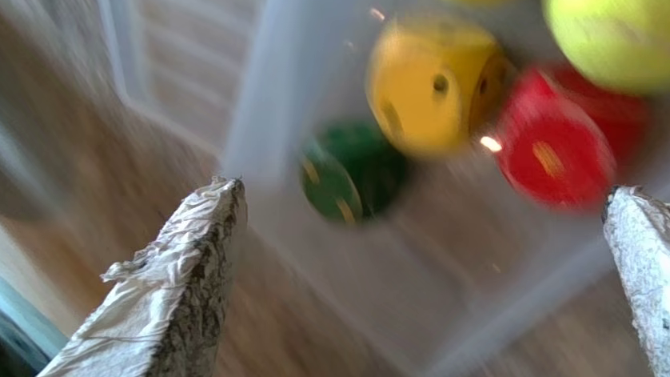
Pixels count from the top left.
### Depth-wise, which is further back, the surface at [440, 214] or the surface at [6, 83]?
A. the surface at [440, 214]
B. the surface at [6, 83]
B. the surface at [6, 83]

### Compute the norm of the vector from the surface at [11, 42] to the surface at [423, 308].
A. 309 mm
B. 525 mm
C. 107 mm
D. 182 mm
B. 525 mm

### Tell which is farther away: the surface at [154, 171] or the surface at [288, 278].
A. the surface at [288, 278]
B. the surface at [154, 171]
B. the surface at [154, 171]

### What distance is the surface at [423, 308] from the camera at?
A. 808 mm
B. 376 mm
B. 376 mm

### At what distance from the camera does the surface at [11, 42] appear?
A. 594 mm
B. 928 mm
A. 594 mm

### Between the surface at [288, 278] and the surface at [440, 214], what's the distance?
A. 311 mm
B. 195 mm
B. 195 mm

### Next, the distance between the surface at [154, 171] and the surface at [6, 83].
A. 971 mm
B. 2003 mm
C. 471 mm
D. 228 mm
D. 228 mm

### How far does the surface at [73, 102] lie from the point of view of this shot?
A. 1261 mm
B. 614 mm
B. 614 mm

